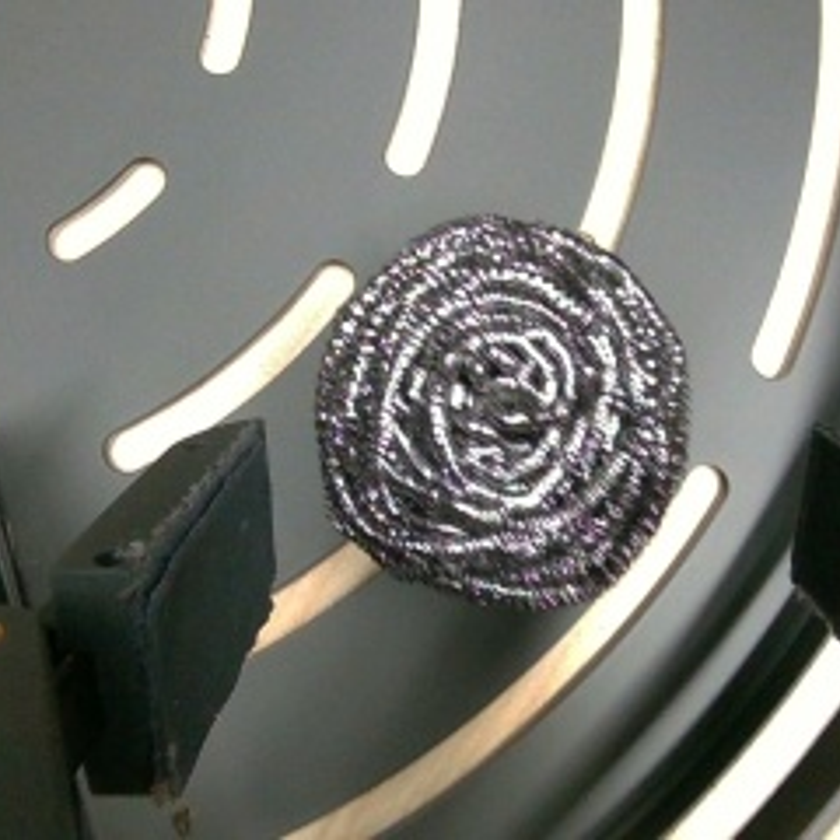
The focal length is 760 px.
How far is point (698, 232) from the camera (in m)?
0.149
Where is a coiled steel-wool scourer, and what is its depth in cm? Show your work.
Location: (502, 407)
Edges: (459, 592), (549, 229)
Size in the image = sqrt((549 - 459)**2 + (592 - 229)**2) = 374 px
Physical size ~ 5.5 cm
Distance = focal length * physical size / size in the image = 760 * 5.5 / 374 = 11.2 cm
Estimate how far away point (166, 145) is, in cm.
14.5
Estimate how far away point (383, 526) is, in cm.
10.5
